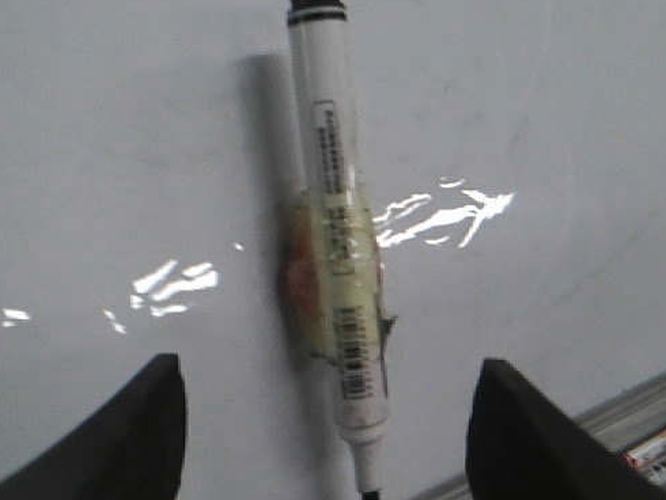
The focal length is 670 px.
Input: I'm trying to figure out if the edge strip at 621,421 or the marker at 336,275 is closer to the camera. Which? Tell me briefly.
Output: The marker is closer.
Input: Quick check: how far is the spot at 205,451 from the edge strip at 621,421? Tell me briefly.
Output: 16.0 centimetres or so.
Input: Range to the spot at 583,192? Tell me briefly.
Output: That's 24.6 centimetres.
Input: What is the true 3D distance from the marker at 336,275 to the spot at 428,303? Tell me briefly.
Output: My estimate is 5.6 centimetres.
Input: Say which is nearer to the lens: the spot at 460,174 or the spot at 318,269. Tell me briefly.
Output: Going with the spot at 318,269.
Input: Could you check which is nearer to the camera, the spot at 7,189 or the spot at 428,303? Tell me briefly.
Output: The spot at 7,189 is closest.
